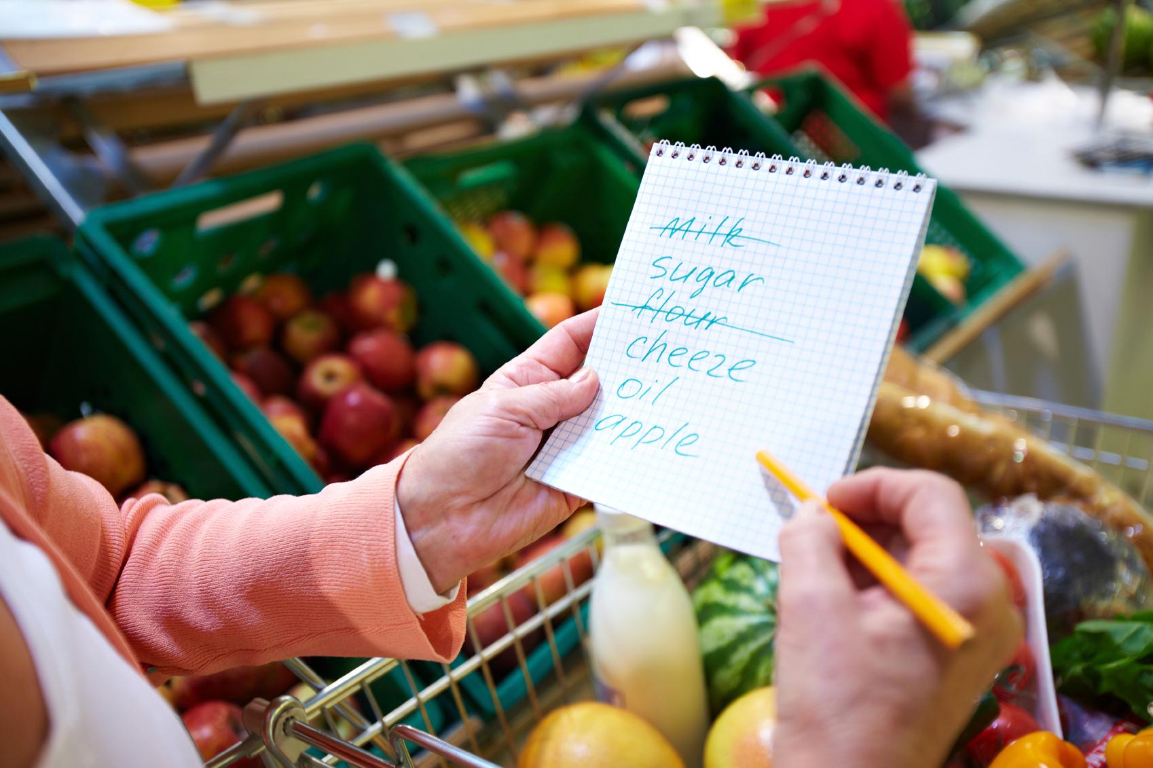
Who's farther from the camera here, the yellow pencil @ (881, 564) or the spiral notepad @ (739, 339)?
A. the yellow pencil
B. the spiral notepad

B. the spiral notepad

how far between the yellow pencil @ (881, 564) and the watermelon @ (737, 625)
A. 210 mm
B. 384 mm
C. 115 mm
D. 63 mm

B. 384 mm

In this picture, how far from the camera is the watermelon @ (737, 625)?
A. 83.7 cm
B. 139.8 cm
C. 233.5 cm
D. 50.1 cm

A. 83.7 cm

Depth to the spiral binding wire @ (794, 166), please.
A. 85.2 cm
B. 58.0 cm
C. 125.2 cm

B. 58.0 cm

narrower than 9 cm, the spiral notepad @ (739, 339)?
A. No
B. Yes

A. No

